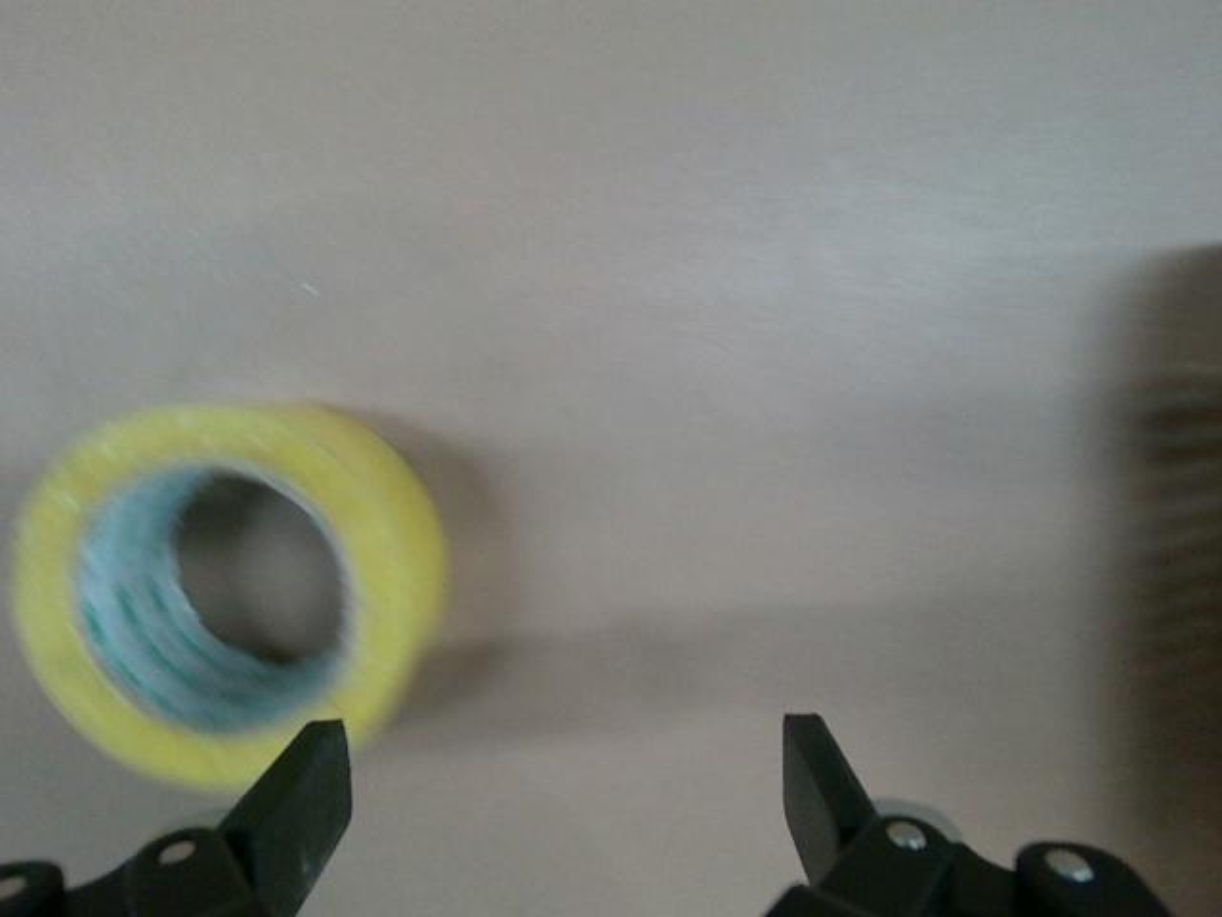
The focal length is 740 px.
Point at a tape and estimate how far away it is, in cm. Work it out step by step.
Position in the image: (180, 705)
Edge pixels: (229, 405), (229, 786)
Apparent size = 786 − 405 = 381 px
Actual size ≈ 11.1 cm
Distance = focal length × actual size ÷ apparent size = 740 × 11.1 ÷ 381 = 21.6 cm
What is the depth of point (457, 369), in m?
0.241
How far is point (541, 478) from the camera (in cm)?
24.6
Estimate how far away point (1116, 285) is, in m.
0.242
